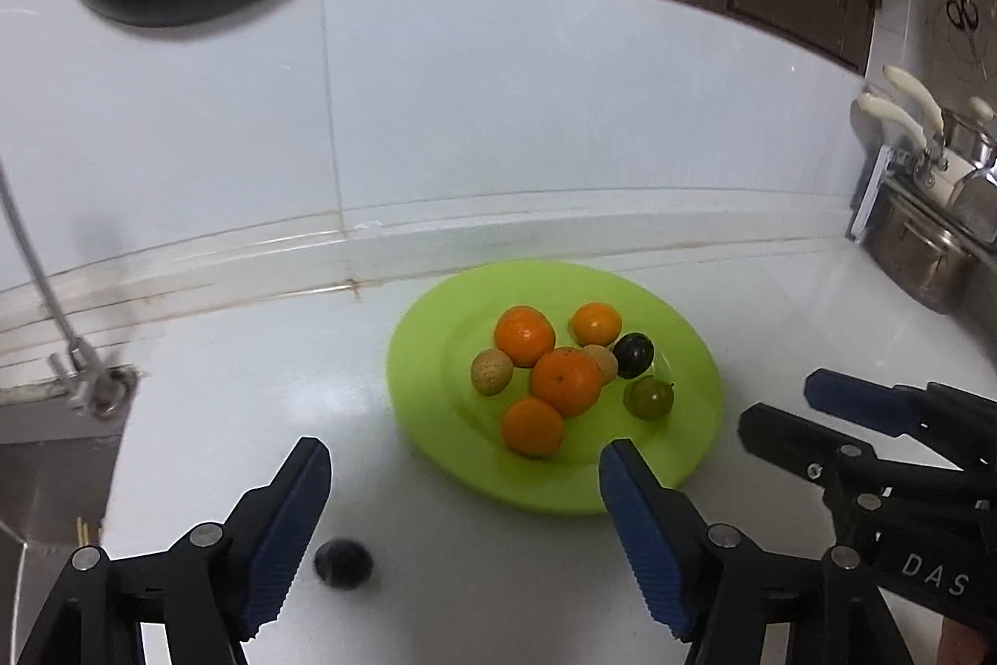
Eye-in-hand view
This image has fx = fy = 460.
which is wider irl, the orange fruit at (534, 427) or the green plate at (447, 327)?

The green plate

When the dark round fruit at (344, 564) is moved over to the green plate at (447, 327), does it end up farther from the camera or closer to it?

Farther

Horizontal position check: is the orange fruit at (534, 427) right or left of the dark round fruit at (344, 564) in the image?

Right

which way does the dark round fruit at (344, 564) move in the image to get to the orange fruit at (534, 427), up or down?

Up

I need the image direction: is the green plate at (447, 327) up or down from the dark round fruit at (344, 564) in this shot?

Up

